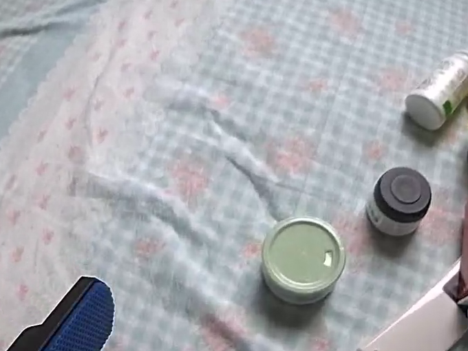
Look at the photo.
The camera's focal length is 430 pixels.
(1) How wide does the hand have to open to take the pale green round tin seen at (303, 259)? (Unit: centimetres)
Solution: 6.9
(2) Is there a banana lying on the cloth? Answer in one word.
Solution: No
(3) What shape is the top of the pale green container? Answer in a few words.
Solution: Round, like a circle
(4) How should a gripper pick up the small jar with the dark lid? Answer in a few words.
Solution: Grip its sides gently
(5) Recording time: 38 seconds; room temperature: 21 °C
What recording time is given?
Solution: The recording time given is 38 seconds.
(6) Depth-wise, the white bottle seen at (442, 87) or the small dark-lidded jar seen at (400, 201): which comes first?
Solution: small dark-lidded jar
